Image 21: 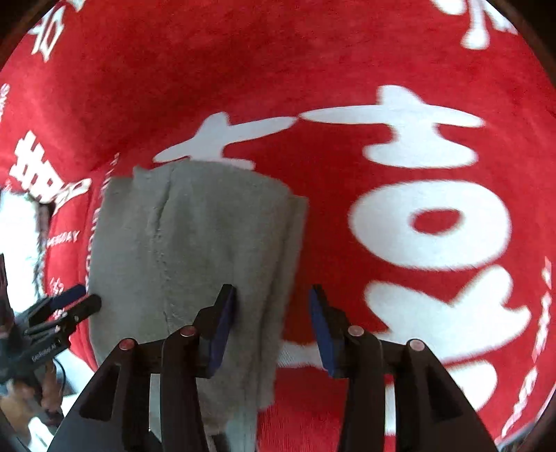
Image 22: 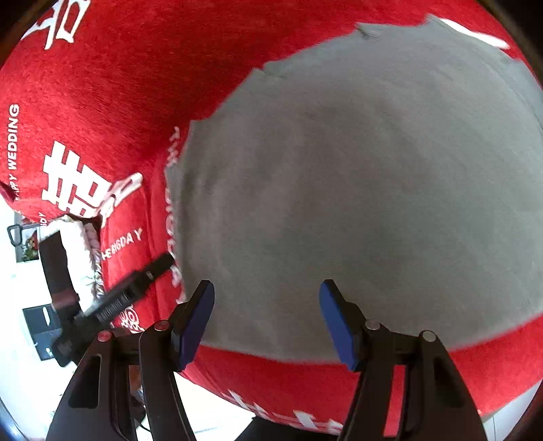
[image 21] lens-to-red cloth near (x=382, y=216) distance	12cm.
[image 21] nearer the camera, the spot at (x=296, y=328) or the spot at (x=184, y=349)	The spot at (x=184, y=349).
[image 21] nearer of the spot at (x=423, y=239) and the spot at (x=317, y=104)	The spot at (x=423, y=239).
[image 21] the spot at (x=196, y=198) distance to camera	15cm.
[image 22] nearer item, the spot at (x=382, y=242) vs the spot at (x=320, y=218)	The spot at (x=382, y=242).
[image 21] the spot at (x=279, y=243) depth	13cm.
